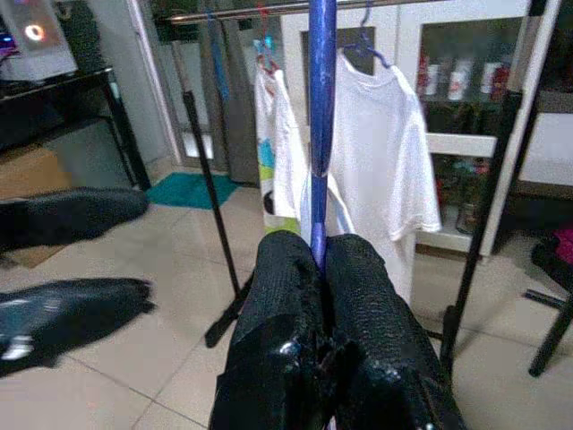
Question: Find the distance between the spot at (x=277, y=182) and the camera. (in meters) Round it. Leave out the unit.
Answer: 0.75

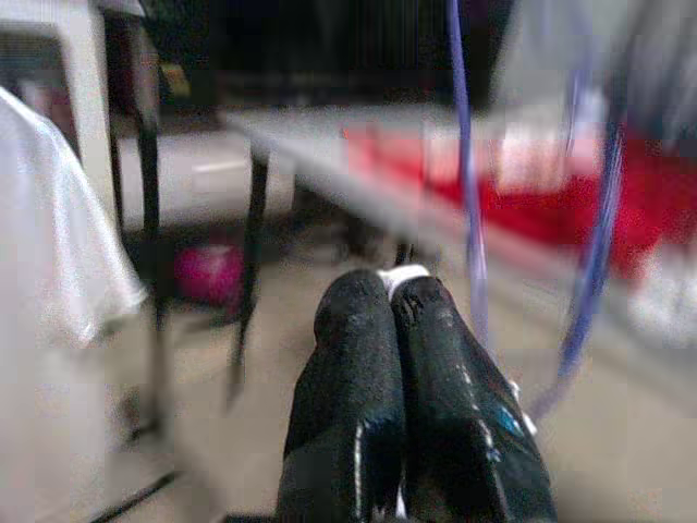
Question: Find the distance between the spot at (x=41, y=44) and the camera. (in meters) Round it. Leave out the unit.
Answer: 0.84

